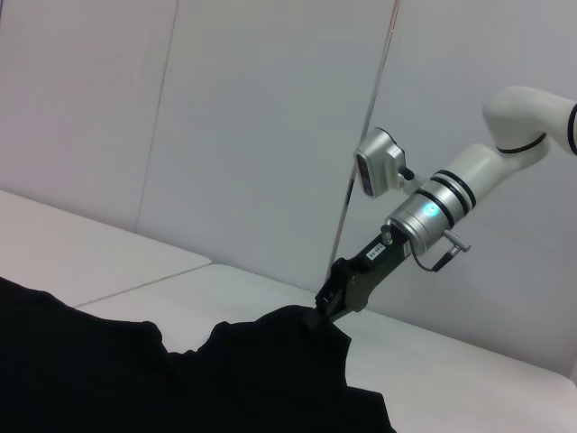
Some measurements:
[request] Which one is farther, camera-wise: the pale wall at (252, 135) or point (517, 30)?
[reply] the pale wall at (252, 135)
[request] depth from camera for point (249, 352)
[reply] around 0.559m
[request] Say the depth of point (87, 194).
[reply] around 1.012m
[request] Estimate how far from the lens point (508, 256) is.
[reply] around 0.779m
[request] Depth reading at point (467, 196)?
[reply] around 0.583m
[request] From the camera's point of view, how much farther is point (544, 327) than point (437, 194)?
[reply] around 0.184m
